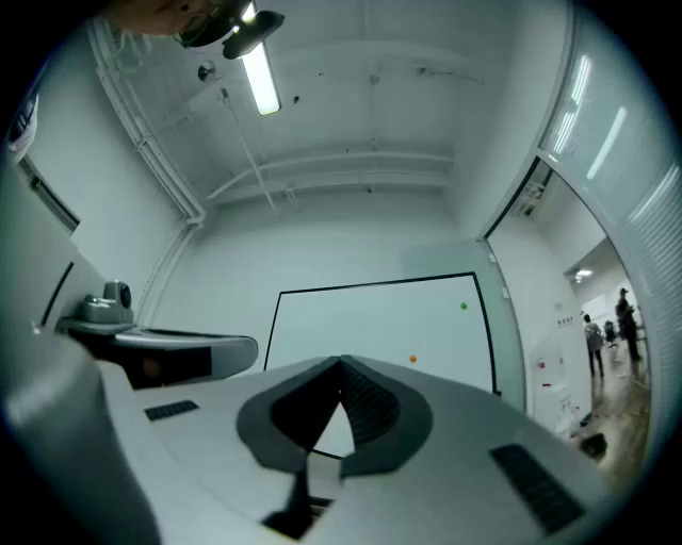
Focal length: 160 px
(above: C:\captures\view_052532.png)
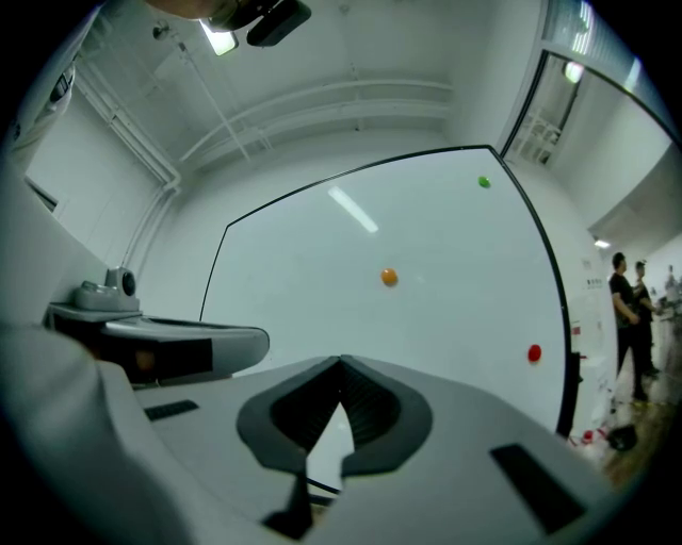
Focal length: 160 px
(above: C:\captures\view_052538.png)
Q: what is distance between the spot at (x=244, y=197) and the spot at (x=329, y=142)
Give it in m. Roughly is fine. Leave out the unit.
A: 1.2
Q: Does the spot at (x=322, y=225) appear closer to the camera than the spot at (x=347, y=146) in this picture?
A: Yes
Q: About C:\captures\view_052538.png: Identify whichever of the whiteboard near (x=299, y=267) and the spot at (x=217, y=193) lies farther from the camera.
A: spot at (x=217, y=193)
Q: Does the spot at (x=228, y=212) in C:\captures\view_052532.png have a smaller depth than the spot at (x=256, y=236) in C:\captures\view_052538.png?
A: No
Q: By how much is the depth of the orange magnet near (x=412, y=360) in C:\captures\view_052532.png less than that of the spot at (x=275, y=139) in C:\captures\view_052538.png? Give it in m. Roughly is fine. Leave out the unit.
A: 1.1
